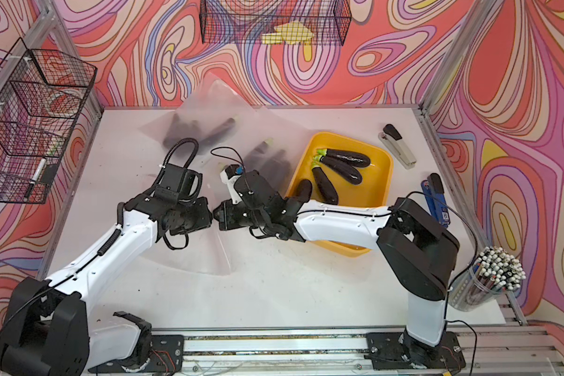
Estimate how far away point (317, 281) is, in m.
0.849
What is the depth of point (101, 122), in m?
1.207
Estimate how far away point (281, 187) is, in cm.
102.1
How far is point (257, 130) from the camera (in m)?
1.154
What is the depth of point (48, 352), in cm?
40.3
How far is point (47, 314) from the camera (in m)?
0.455
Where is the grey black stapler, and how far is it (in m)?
(388, 137), 1.102 m
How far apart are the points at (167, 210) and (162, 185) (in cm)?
8.1
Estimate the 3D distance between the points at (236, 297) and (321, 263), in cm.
23.1
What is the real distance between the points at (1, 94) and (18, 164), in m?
0.154
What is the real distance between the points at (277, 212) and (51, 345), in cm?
42.8
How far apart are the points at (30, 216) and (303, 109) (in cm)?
90.1
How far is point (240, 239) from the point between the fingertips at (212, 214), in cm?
12.1
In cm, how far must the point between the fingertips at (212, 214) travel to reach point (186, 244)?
15.1
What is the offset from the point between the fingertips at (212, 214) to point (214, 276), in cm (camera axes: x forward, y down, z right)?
-0.5, 15.3, 0.5
